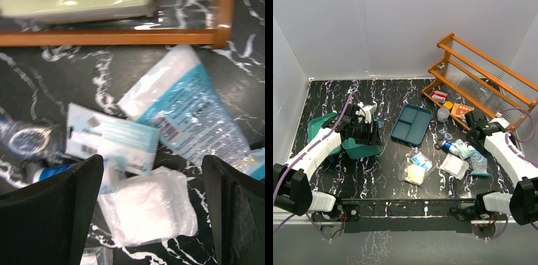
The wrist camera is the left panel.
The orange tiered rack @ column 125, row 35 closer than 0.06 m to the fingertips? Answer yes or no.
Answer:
No
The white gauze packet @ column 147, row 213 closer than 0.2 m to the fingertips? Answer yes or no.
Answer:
Yes
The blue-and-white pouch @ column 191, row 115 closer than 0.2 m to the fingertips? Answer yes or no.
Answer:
Yes
